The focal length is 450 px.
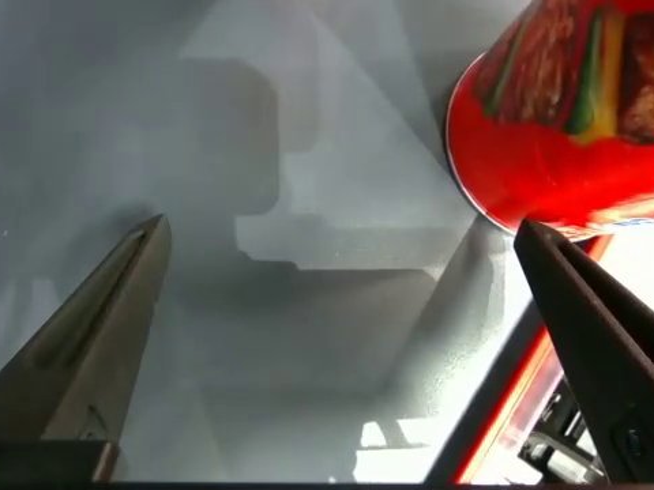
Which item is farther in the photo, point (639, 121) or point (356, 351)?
point (356, 351)

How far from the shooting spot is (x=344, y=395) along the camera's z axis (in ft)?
0.45

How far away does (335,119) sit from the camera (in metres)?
0.14

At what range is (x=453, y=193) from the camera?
146mm

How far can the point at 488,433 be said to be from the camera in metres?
0.14

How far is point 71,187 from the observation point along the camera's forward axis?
5.43 inches

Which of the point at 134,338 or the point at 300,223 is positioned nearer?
the point at 134,338

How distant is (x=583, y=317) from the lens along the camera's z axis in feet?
0.32

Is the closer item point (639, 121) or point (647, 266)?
point (639, 121)

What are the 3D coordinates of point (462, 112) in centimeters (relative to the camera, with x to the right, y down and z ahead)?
(4.0, -4.0, 13.5)

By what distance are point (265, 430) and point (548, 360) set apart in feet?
0.30

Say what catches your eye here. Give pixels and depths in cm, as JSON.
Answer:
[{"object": "red can", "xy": [598, 110], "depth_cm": 8.8}]

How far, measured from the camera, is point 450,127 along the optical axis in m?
0.14

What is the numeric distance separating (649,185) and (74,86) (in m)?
0.16

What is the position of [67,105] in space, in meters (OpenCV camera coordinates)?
(-0.084, -0.045, 0.140)

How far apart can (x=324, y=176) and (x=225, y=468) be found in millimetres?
95

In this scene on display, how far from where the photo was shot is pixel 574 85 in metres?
0.09

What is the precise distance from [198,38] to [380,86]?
6.0cm
